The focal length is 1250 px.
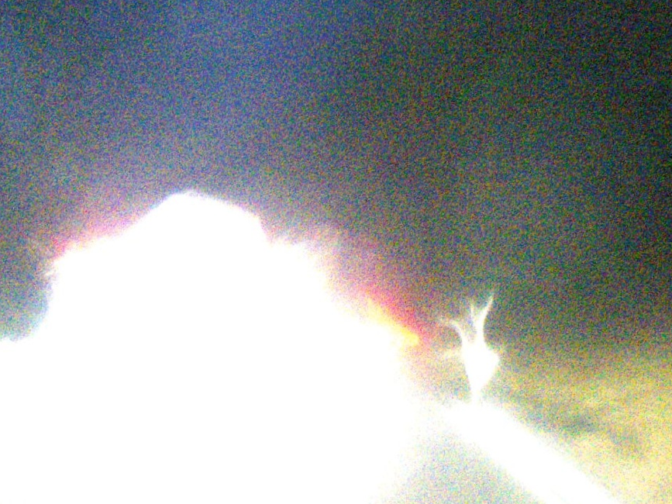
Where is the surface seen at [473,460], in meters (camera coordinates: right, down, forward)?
(1.46, 2.10, 13.12)

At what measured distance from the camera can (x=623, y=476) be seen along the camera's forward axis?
9981 millimetres

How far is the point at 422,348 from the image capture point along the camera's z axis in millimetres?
26664

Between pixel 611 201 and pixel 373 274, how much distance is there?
12.0 meters

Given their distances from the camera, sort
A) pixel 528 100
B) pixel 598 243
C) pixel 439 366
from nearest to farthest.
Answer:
pixel 439 366
pixel 598 243
pixel 528 100

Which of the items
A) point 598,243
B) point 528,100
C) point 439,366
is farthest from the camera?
point 528,100

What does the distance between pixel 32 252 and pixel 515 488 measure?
34.0m

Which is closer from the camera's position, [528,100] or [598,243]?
[598,243]

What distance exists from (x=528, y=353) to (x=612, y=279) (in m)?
2.78

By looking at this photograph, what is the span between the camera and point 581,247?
3126 cm

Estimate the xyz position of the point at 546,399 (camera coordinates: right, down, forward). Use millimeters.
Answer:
(3368, 2264, 19937)

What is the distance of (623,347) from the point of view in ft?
67.3

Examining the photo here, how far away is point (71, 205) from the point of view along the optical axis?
44.4m

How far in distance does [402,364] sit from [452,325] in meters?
3.15

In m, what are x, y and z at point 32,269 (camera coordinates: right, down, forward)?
(-10.34, 0.57, 42.89)

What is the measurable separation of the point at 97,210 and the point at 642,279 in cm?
2471

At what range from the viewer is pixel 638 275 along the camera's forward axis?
25673 mm

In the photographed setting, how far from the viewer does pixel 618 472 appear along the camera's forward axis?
406 inches

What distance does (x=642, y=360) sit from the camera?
18.9 m

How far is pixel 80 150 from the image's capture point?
4500cm

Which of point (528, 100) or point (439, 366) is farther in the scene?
point (528, 100)

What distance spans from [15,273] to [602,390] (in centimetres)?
2904
